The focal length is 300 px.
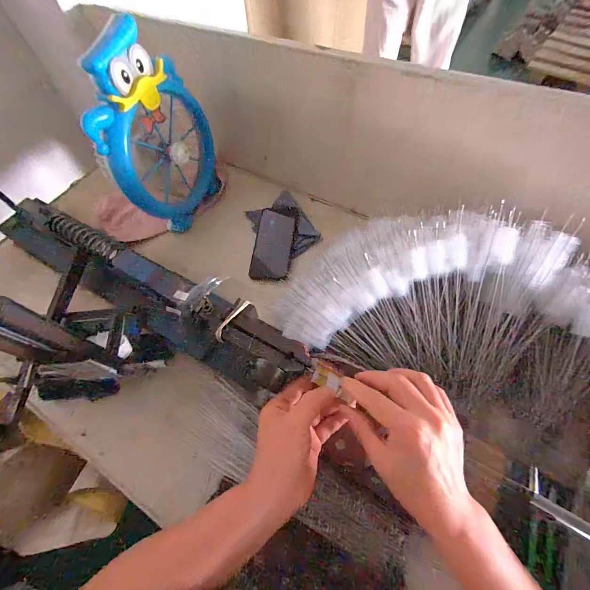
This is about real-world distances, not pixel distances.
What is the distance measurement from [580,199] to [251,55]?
0.59m

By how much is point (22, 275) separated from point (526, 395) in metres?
0.92

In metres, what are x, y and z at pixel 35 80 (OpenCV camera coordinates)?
(-0.741, -0.614, 0.854)

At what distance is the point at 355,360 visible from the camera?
1.406 ft

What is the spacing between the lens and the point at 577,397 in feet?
1.26

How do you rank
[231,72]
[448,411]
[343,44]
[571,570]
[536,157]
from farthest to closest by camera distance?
[343,44]
[231,72]
[536,157]
[571,570]
[448,411]

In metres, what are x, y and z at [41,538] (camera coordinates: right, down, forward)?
(-0.394, 0.379, 0.464)

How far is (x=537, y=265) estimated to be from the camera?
1.184ft

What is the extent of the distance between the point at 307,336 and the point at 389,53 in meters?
1.53

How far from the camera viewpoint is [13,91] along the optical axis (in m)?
0.83

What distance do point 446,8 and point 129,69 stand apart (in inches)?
56.45

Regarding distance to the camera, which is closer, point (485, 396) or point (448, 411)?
point (448, 411)

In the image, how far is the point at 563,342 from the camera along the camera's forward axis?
389 mm

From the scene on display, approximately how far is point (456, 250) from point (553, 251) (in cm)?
11.6

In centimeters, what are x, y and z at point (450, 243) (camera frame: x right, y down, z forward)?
(17.9, -5.9, 34.5)

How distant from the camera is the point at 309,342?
41.9 cm

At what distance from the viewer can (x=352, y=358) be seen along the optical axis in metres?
0.43

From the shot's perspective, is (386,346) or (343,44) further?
(343,44)

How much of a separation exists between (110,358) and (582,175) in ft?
2.23

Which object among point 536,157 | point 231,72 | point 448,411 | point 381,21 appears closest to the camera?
point 448,411

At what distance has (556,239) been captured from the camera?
34.4 centimetres

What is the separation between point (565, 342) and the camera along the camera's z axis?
1.274ft

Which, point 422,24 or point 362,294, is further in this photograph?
point 422,24
